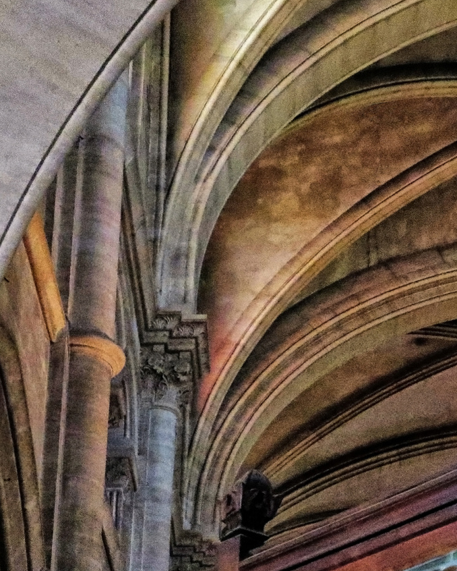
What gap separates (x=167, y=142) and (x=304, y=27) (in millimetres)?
1395

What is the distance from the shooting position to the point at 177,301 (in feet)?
43.9

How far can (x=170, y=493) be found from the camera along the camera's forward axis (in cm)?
1390

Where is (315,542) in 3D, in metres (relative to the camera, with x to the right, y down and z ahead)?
(0.23, 0.68, 4.47)

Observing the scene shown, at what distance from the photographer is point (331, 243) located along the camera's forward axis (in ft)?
53.5

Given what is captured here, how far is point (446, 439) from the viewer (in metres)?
22.2

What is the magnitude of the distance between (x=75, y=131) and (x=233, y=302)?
10.2 m

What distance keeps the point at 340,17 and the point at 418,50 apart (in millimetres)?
2259

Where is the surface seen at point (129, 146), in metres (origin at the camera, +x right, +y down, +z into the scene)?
(-0.68, -0.96, 11.76)

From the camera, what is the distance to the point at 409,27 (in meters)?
13.6

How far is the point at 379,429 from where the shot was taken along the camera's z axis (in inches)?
863

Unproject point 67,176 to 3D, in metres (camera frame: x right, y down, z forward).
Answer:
(-0.98, -0.66, 10.37)

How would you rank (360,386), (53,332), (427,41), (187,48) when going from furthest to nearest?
(360,386) → (427,41) → (187,48) → (53,332)

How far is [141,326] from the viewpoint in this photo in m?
13.3

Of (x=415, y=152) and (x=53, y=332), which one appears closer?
(x=53, y=332)

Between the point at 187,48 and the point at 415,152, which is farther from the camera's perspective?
the point at 415,152

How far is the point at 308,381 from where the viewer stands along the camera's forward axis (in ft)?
58.9

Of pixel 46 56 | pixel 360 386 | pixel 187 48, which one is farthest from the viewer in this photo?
pixel 360 386

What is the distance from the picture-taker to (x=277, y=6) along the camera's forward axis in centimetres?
1222

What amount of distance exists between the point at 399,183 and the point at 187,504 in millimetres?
3710

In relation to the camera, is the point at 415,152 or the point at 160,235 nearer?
the point at 160,235

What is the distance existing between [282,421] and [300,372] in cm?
318

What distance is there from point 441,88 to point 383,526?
37.6 ft
